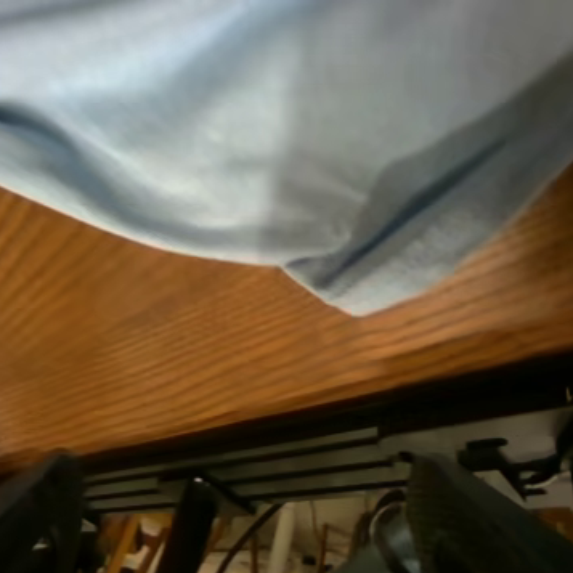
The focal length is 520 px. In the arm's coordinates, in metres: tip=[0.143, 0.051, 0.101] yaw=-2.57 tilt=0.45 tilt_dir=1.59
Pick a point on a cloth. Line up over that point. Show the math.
Cloth: pixel (318, 137)
Spot straight below the gripper: (330, 155)
Error right in the picture: about -0.005 m
Error up in the picture: about 0.005 m
Picture right, in the arm's axes = (cos(yaw), sin(yaw)) = (cos(-2.57), sin(-2.57)) = (-0.841, -0.541)
Picture up, in the arm's axes = (-sin(yaw), cos(yaw)) = (0.541, -0.841)
Move = error right * picture right + error up * picture up = -0.005 * (-0.841, -0.541) + 0.005 * (0.541, -0.841) = (0.007, -0.001) m
Target = tip + move = (0.143, 0.051) + (0.007, -0.001) = (0.150, 0.050) m
Length of the move = sqrt(0.007^2 + (-0.001)^2) = 0.007 m
Lined up already (within 0.02 m)? 0.007 < 0.02, so yes
